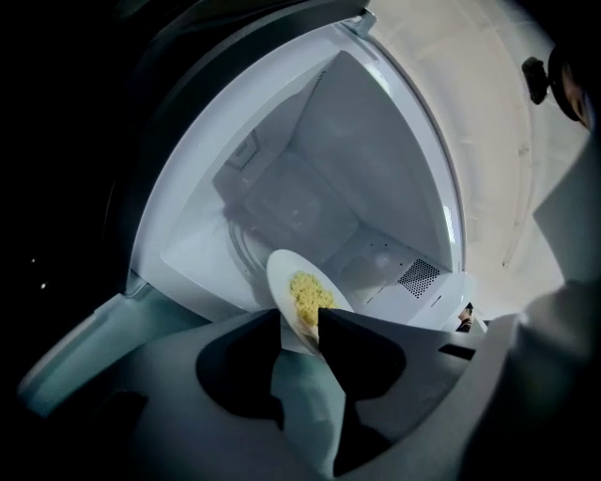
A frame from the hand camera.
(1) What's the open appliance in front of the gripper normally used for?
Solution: It's a microwave, normally used to heat or reheat food.
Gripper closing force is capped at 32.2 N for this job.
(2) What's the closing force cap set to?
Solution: 32.2 N
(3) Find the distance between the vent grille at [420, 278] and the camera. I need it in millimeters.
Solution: 186
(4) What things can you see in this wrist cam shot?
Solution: An open microwave, a white plate with yellowish food on it, and the gripper's dark fingers.
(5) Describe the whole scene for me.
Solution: A gripper with dark fingertips is at the opening of a microwave with its door open. Between the fingers is a white plate with a pile of crumbly yellowish food. The fisheye view goes black around much of the edge, with a pale surface at the upper right.
